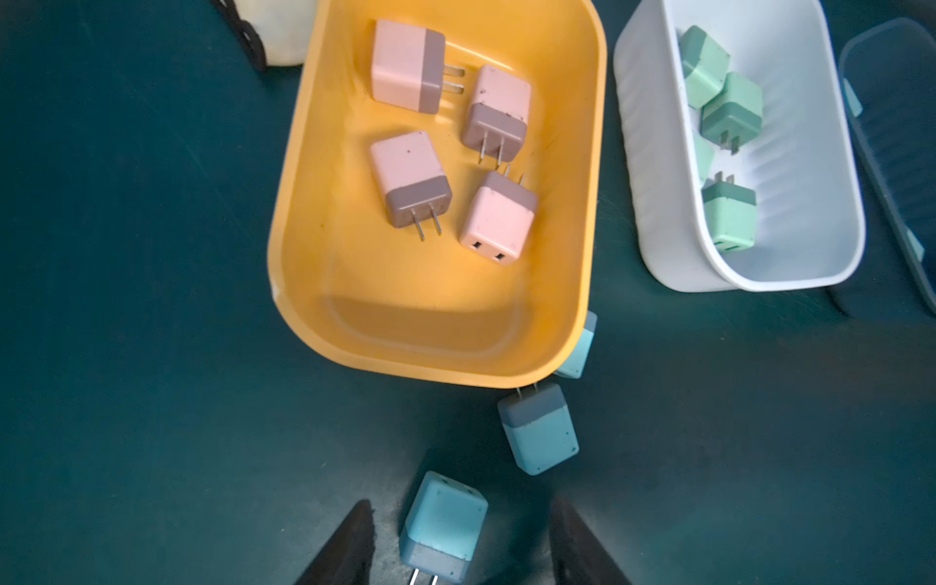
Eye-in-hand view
Question: If I'm looking through this camera, how far away is the light blue plug? Tell me briefly.
Answer: The light blue plug sits about 19.1cm away.

Question: how far to the yellow box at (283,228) from the fingertips
Tell me briefly.
Answer: Looks like 12.4cm.

Question: If I want the fingers aimed exactly at the light blue plug, how do I shift them without going forward? Tell me briefly.
Answer: Roughly 1.1cm to the left and 10.0cm down.

